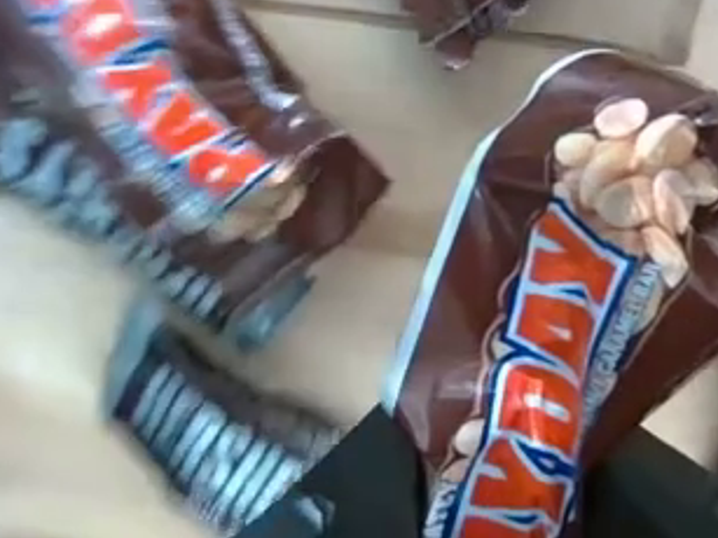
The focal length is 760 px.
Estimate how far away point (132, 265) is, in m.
0.153
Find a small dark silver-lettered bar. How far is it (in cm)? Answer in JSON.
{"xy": [221, 438], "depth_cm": 15.2}
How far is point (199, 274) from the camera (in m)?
0.139
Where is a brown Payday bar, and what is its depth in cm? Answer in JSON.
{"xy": [585, 389], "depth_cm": 8.0}
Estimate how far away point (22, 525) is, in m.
0.186
